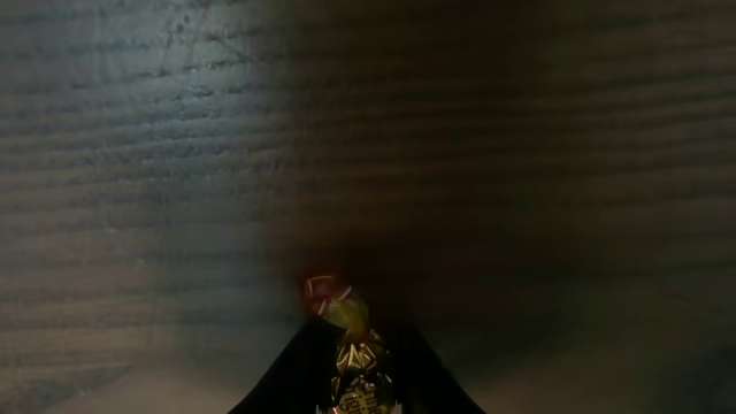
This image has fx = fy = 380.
Question: distance camera pixel [527, 196]
Use cm. Roughly is fine. Leave out the unit.
Answer: 8

Question: distance camera the gold-wrapped candy near [359, 367]
Use cm. Roughly is fine. Leave out the unit.
Answer: 8

Question: distance camera pixel [244, 319]
Use cm. Roughly is fine. Leave out the unit.
Answer: 9

